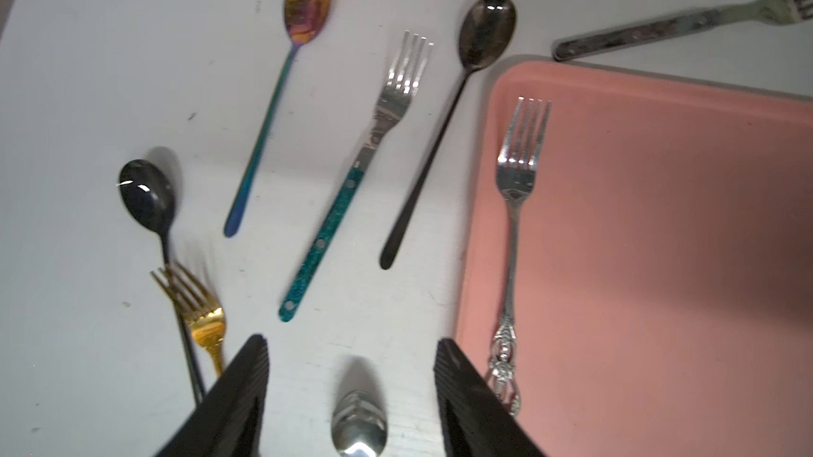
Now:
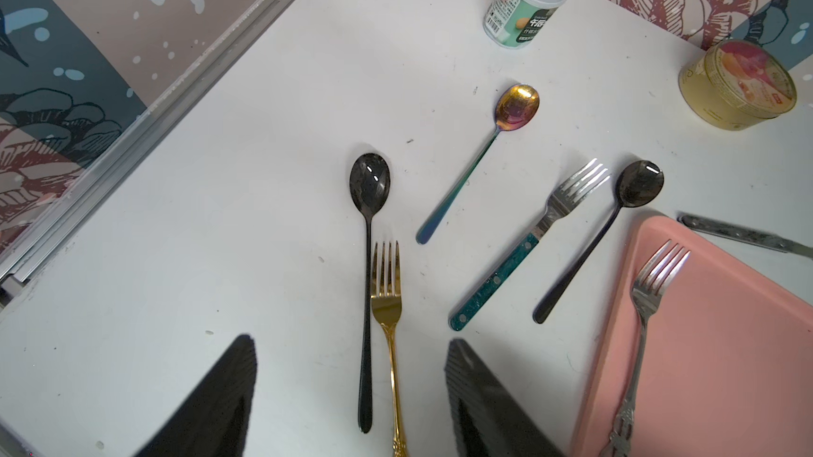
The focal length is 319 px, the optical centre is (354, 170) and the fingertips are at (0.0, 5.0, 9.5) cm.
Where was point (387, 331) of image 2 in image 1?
[212, 352]
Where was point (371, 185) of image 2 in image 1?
[146, 199]
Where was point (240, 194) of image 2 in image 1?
[22, 269]
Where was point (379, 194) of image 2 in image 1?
[156, 206]
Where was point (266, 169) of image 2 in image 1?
[42, 228]
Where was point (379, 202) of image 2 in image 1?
[162, 213]
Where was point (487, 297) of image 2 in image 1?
[314, 269]
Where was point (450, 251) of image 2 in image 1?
[267, 230]
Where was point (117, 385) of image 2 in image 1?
out of view
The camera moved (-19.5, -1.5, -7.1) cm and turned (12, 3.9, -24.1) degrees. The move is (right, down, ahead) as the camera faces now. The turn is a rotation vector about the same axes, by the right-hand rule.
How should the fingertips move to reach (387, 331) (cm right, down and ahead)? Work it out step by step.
Match in image 1: (212, 352)
Lens distortion: small
Without the rotation = (212, 352) rotated by (-12, -3.9, 24.1) degrees = (74, 364)
Shift in x = 74 − 387 = -313 px
Pixels from centre = 74 − 354 = -280 px
Depth = (focal length × move right − pixels from centre × move ahead) / shift = (319 × (-19.5) − (-280) × (-7.1)) / (-313) = (-6220.5 − 1988) / (-313) = -8208.5 / (-313) = 26.2 cm
Right of the camera ≈ 2.8 cm
Down from the camera ≈ 12.4 cm
Offset = (right, down, depth) − fingertips = (2.8, 12.4, 26.2) − (0.0, 5.0, 9.5) = (2.8, 7.4, 16.7) cm
If I closed now, would that point be between the fingertips? no
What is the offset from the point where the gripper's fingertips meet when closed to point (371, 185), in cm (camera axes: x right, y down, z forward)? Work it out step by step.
Match in image 1: (146, 199)
Lens distortion: small
Without the rotation = (146, 199) rotated by (-12, -3.9, 24.1) degrees = (104, 170)
Shift in x = 104 − 371 = -267 px
Pixels from centre = 104 − 354 = -250 px
Depth = (focal length × move right − pixels from centre × move ahead) / shift = (319 × (-19.5) − (-250) × (-7.1)) / (-267) = (-6220.5 − 1775) / (-267) = -7995.5 / (-267) = 29.9 cm
Right of the camera = (x − centre x) × depth / focal length = (371 − 354) × 29.9 / 319 = 1.6 cm
Down from the camera = (y − centre y) × depth / focal length = (185 − 170) × 29.9 / 319 = 1.4 cm
Offset = (right, down, depth) − fingertips = (1.6, 1.4, 29.9) − (0.0, 5.0, 9.5) = (1.6, -3.6, 20.4) cm
If I closed now, would that point be between the fingertips? no
